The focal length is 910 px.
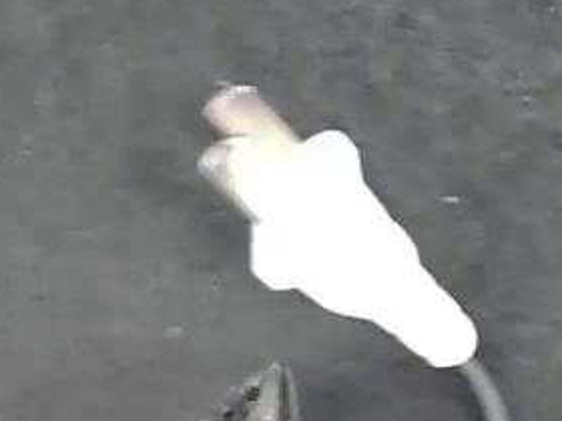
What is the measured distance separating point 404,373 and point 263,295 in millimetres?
29

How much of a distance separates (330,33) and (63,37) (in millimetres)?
34

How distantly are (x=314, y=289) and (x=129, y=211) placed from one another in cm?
2.9

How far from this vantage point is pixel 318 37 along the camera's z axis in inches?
4.87

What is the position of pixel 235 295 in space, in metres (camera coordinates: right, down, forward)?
(-0.007, 0.013, 0.141)

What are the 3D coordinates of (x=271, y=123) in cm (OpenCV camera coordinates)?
(-0.1, -1.2, 12.5)

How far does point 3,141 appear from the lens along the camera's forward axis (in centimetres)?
12.8

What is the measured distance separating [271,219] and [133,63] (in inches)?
1.08

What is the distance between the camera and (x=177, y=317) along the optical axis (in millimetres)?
142

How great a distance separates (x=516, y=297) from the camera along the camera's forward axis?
145 mm

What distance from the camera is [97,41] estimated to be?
12.3cm

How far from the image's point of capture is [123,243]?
0.136 meters

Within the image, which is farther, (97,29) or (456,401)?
(456,401)

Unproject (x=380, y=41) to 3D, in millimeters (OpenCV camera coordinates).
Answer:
(13, -23, 125)

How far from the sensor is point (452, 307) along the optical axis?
0.141 m

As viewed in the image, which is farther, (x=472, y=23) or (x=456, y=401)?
(x=456, y=401)

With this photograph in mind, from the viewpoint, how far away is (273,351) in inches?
5.75

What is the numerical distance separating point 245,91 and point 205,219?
2.1 centimetres

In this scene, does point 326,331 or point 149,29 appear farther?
point 326,331

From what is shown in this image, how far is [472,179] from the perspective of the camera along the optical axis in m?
0.134
